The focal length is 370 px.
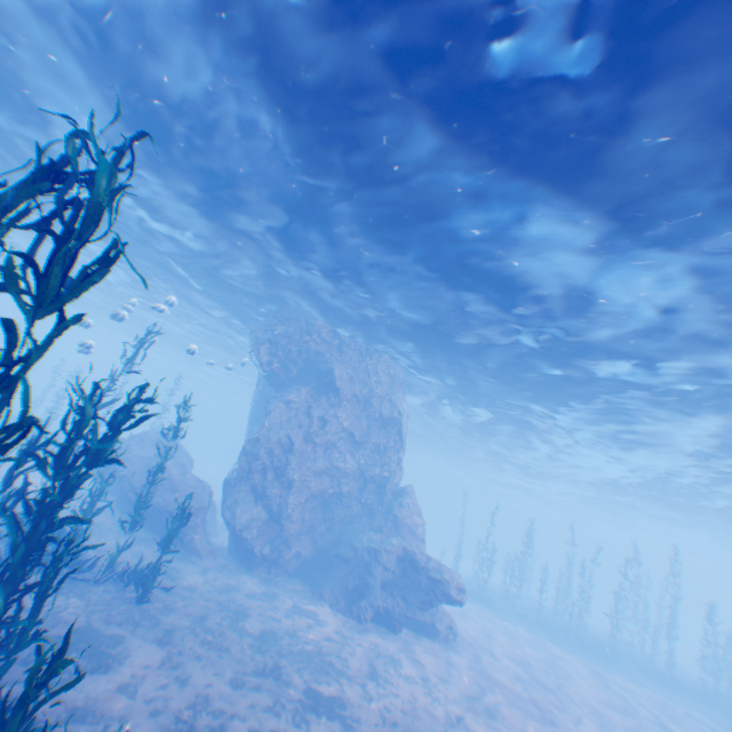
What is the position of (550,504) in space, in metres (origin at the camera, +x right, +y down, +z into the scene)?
(30.01, 22.58, 59.47)

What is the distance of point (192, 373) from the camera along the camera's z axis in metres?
61.0

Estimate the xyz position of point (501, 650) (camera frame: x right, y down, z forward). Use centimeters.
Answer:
(658, 1381, 1778)

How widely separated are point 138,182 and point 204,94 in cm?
681

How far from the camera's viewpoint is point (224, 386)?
61.8m

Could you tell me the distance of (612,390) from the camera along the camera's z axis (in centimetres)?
1708

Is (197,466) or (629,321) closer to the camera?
(629,321)

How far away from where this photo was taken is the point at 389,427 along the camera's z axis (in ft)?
68.0

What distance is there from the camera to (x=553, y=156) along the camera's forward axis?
320 inches

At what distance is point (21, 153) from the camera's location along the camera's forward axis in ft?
51.4

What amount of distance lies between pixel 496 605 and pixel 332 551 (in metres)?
20.0

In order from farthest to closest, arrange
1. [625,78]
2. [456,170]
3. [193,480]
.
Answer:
[193,480] → [456,170] → [625,78]

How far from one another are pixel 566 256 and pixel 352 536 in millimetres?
15152

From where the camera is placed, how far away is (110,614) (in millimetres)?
8961

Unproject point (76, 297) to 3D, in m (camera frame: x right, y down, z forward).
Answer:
(-3.37, -0.79, 4.26)

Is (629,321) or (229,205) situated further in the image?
(229,205)

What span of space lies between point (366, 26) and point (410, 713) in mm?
15685

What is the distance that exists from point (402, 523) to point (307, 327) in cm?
1186

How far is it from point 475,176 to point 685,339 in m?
9.21

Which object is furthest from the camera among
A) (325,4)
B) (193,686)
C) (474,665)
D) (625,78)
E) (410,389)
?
(410,389)

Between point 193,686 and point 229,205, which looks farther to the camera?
point 229,205

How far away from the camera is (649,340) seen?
12.8 m

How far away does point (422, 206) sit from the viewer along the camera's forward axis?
10.7m
